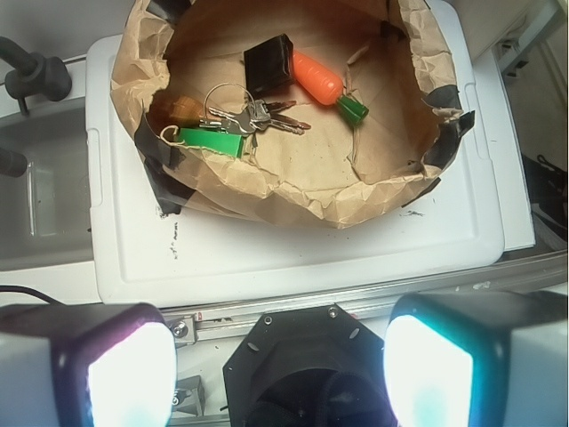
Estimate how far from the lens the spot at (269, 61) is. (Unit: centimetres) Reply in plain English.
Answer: Seen from the camera, the spot at (269, 61) lies at a depth of 27.5 centimeters.
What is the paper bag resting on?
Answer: A white plastic surface
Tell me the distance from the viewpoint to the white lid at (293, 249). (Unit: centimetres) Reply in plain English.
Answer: In this image, the depth of the white lid at (293, 249) is roughly 28.7 centimeters.
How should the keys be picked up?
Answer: Grip the metal ring or the bunch of keys firmly and lift straight up so they don't snag on the paper.
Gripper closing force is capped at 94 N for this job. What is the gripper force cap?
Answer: 94 N
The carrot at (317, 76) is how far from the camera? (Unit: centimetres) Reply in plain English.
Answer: Seen from the camera, the carrot at (317, 76) lies at a depth of 27.9 centimeters.
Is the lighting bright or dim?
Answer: Bright
